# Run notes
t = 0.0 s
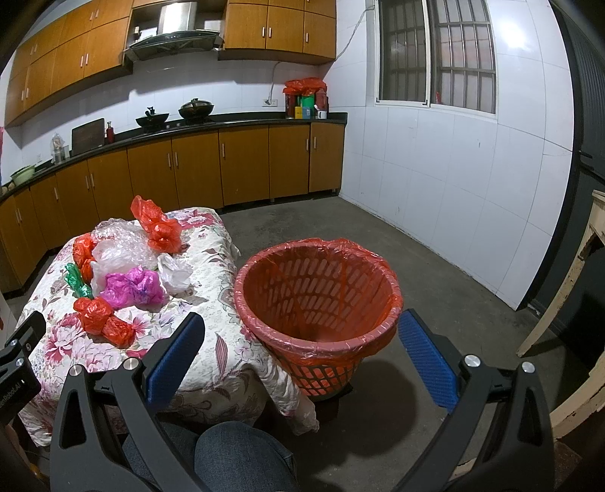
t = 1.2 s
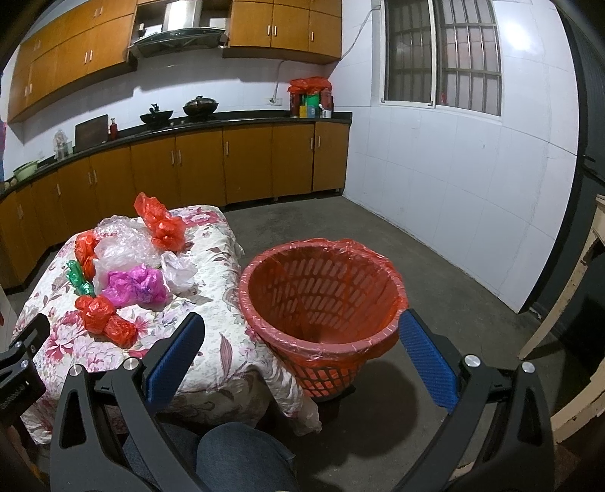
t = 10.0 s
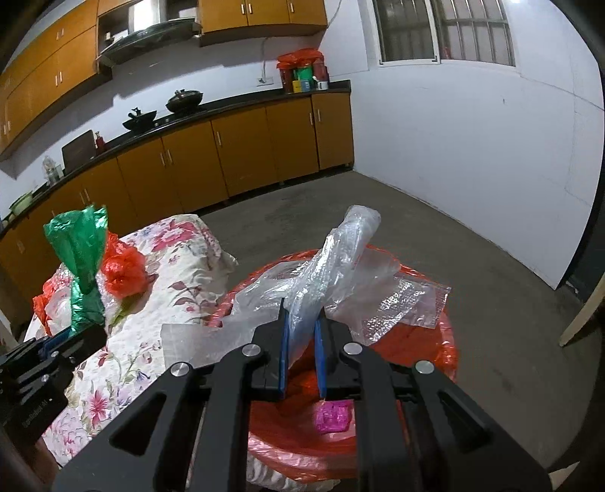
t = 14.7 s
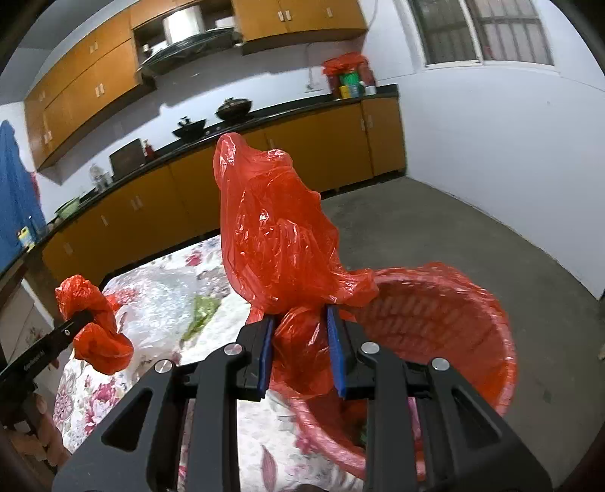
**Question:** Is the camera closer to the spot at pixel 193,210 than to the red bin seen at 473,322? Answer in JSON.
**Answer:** {"estimate": false}

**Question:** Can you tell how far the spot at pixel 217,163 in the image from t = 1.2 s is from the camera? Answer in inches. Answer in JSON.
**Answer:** {"estimate_in": 66.0}

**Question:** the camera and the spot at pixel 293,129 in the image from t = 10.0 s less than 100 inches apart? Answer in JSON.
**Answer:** {"estimate": true}

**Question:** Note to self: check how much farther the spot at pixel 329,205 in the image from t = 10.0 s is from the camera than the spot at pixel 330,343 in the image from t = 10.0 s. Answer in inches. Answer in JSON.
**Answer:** {"estimate_in": 58.7}

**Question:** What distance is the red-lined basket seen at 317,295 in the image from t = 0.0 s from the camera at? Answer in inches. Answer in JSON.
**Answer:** {"estimate_in": 21.5}

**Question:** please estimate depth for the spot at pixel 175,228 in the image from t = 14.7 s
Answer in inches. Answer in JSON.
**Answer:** {"estimate_in": 65.7}

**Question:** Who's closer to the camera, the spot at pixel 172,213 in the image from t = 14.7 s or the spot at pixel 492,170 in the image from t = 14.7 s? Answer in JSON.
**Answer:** {"estimate": "spot at pixel 492,170 in the image from t = 14.7 s"}

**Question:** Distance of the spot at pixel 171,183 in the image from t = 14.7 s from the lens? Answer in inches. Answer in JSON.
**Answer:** {"estimate_in": 59.3}

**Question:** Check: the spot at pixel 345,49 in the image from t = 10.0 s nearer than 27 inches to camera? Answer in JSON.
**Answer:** {"estimate": false}

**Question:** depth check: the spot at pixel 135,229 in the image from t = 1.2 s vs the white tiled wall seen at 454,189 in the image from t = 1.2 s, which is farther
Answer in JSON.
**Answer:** {"estimate": "white tiled wall seen at 454,189 in the image from t = 1.2 s"}

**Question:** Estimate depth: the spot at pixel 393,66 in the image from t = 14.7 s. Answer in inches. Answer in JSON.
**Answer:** {"estimate_in": 55.0}

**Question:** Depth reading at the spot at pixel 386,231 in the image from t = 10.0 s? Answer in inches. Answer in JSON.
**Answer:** {"estimate_in": 49.4}

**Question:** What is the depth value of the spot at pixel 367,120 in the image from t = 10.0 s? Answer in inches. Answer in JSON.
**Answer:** {"estimate_in": 64.8}

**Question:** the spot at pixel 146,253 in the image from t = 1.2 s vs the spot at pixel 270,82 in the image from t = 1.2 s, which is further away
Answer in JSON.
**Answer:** {"estimate": "spot at pixel 270,82 in the image from t = 1.2 s"}

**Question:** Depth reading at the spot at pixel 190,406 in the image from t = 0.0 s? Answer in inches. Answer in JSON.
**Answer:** {"estimate_in": 8.6}

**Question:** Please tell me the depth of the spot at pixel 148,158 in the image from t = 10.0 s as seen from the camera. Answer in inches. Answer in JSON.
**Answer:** {"estimate_in": 51.3}

